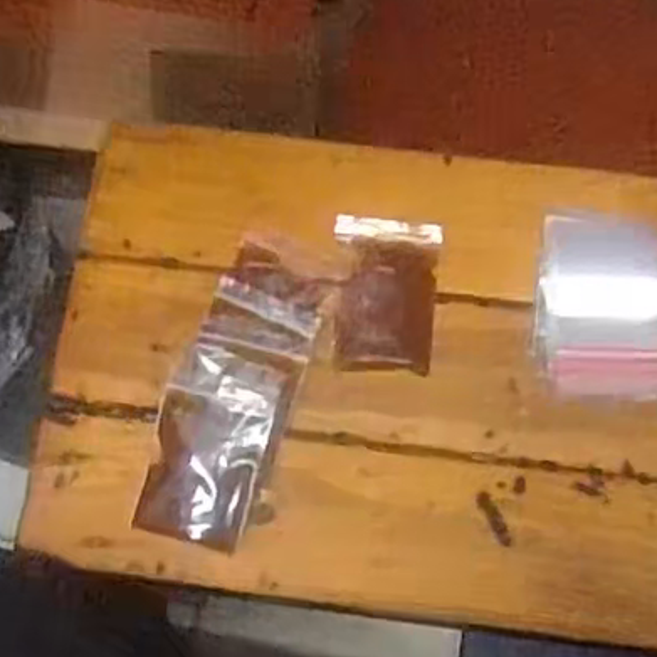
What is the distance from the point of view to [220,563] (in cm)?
58.0

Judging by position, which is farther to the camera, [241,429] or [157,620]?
[157,620]

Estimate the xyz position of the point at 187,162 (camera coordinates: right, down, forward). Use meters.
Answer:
(-0.092, -0.108, 0.664)

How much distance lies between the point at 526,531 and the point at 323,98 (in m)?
0.33

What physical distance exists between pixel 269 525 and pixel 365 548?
0.06 m

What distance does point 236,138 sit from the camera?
2.193ft

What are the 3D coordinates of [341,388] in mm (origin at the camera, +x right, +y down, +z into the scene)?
(8, 36, 607)

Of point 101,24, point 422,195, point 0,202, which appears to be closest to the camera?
point 422,195

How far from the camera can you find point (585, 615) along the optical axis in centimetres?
56.8

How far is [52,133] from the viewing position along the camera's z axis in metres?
0.77

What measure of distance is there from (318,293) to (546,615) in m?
0.23

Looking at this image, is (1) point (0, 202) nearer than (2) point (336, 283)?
No

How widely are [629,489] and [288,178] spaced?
0.947ft

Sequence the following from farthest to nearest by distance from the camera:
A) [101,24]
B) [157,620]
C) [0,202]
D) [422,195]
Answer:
1. [157,620]
2. [0,202]
3. [101,24]
4. [422,195]

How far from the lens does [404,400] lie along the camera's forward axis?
23.95 inches

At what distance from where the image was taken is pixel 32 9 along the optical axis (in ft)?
2.37

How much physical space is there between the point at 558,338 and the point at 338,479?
158 millimetres

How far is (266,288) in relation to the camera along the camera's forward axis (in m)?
0.62

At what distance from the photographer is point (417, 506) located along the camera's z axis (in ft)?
1.93

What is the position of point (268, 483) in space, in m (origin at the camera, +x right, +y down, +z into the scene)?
(-0.035, 0.090, 0.590)

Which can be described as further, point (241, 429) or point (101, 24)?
point (101, 24)

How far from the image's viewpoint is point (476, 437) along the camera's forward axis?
60.1cm

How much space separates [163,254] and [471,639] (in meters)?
0.54
